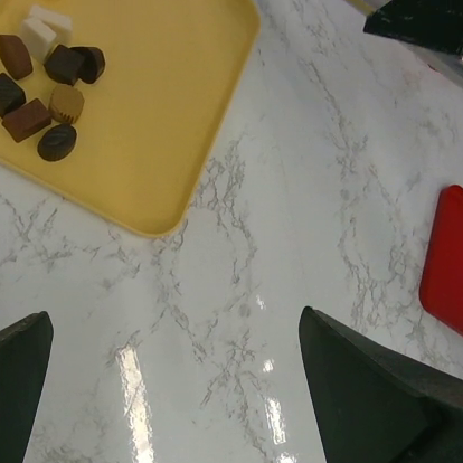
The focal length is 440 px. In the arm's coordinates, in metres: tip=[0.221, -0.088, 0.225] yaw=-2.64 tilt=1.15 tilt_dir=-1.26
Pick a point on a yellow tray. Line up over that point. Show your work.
Yellow tray: pixel (177, 52)
Spot straight below the gripper: (68, 350)
Error right in the image ≈ 0.089 m
Error up in the image ≈ 0.295 m
Image right, in the arm's axes = (cos(yaw), sin(yaw)) = (cos(-2.64), sin(-2.64)) = (-0.877, -0.481)
Image up, in the arm's axes = (-sin(yaw), cos(yaw)) = (0.481, -0.877)
Move = error right × image right + error up × image up = 0.089 × (-0.877, -0.481) + 0.295 × (0.481, -0.877) = (0.064, -0.302) m
Goal = tip + move = (0.221, -0.088) + (0.064, -0.302) = (0.285, -0.390) m
Distance to move = √(0.064² + (-0.302)²) = 0.309 m
Lined up to begin with (within 0.02 m)? 0.309 ≥ 0.02, so no
